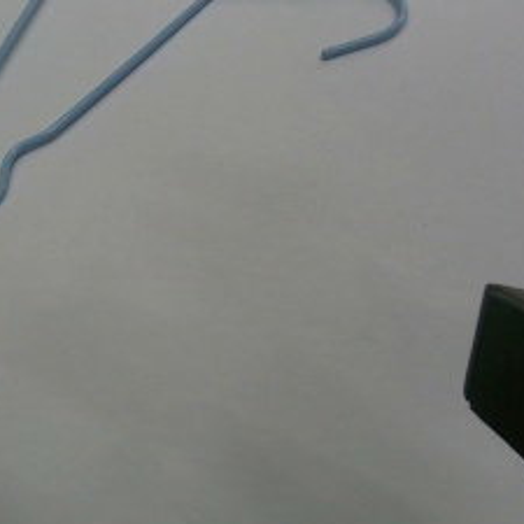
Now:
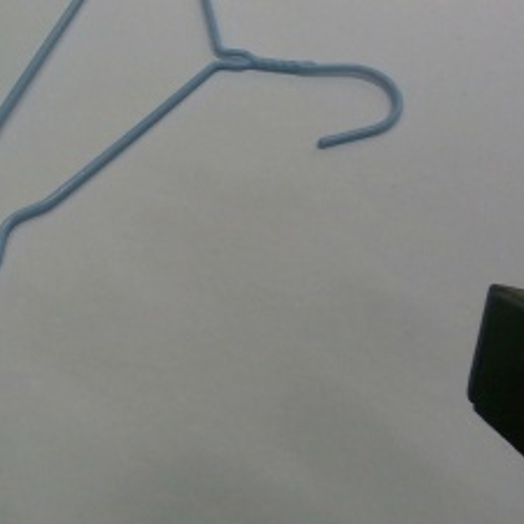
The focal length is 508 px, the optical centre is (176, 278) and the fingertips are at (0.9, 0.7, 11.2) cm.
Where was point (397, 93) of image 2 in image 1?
[401, 2]
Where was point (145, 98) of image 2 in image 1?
[144, 29]
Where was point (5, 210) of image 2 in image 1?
[9, 142]
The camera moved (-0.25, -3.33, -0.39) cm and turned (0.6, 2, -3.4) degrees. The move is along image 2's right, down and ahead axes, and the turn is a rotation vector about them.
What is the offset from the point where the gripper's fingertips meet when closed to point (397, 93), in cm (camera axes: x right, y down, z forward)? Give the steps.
In image 1: (401, 2)
Lens distortion: small
With the camera's turn undone = (401, 2) rotated by (-0.6, -2, 3.4) degrees = (394, 26)
Shift in y = 26 − 93 = -67 px
Pixels from centre = 26 − 278 = -252 px
Depth = (focal length × move down − pixels from centre × move ahead) ÷ shift = (508 × (-3.33) − (-252) × (-0.39)) ÷ (-67) = (-1691.64 − 98.28) ÷ (-67) = -1789.92 ÷ (-67) = 26.7 cm
Right of the camera ≈ 11.7 cm
Down from the camera ≈ -9.9 cm
Offset = (right, down, depth) − fingertips = (11.7, -9.9, 26.7) − (0.9, 0.7, 11.2) = (10.8, -10.6, 15.5) cm
Between the fingers? no
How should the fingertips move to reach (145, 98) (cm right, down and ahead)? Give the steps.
In image 1: (144, 29)
Lens distortion: small
With the camera's turn undone = (144, 29) rotated by (-0.6, -2, 3.4) degrees = (141, 33)
Shift in y = 33 − 98 = -65 px
Pixels from centre = 33 − 278 = -245 px
Depth = (focal length × move down − pixels from centre × move ahead) ÷ shift = (508 × (-3.33) − (-245) × (-0.39)) ÷ (-65) = (-1691.64 − 95.55) ÷ (-65) = -1787.19 ÷ (-65) = 27.5 cm
Right of the camera = (x − centre x) × depth ÷ focal length = (145 − 176) × 27.5 ÷ 508 = -1.7 cm
Down from the camera = (y − centre y) × depth ÷ focal length = (98 − 278) × 27.5 ÷ 508 = -9.7 cm
Offset = (right, down, depth) − fingertips = (-1.7, -9.7, 27.5) − (0.9, 0.7, 11.2) = (-2.6, -10.4, 16.3) cm
Between the fingers? no
